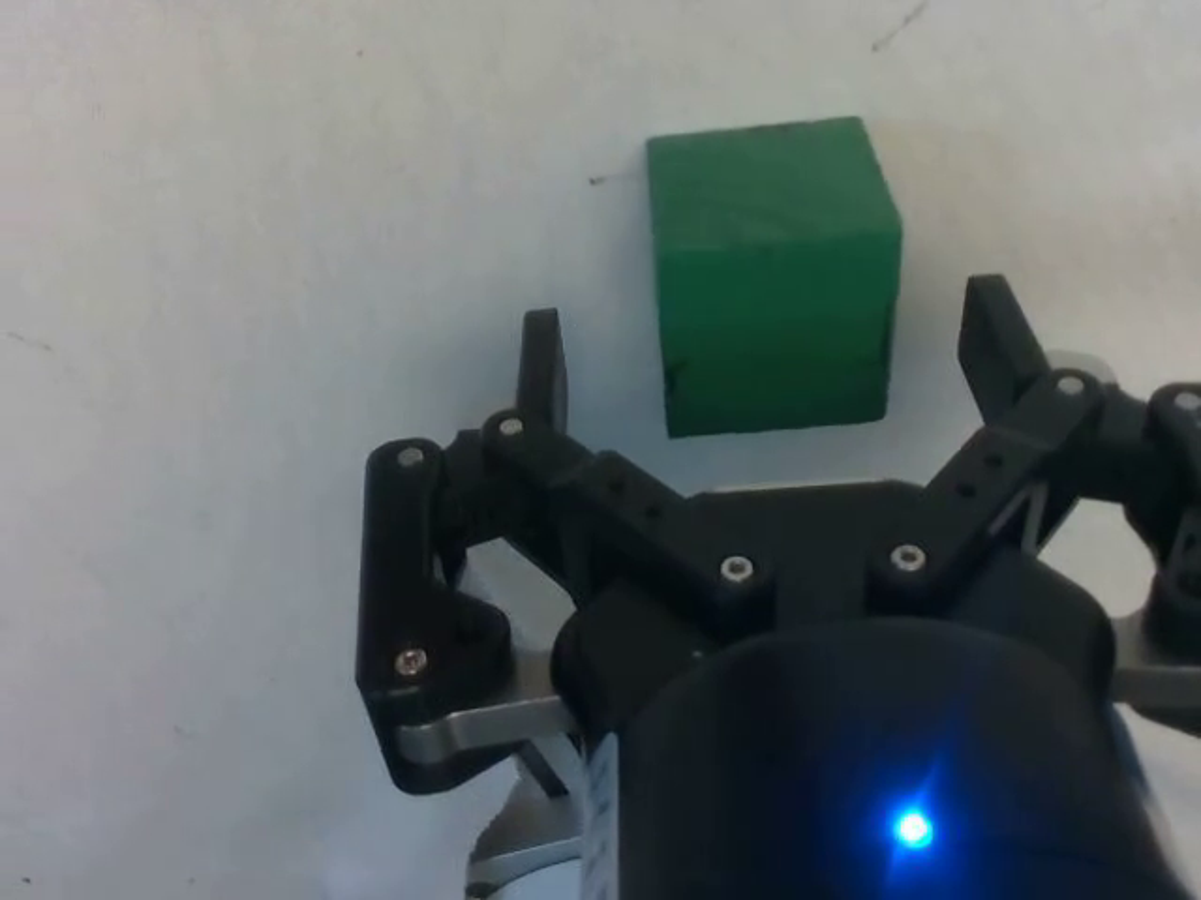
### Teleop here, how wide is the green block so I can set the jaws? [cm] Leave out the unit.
4.7

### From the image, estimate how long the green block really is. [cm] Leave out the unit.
6.7

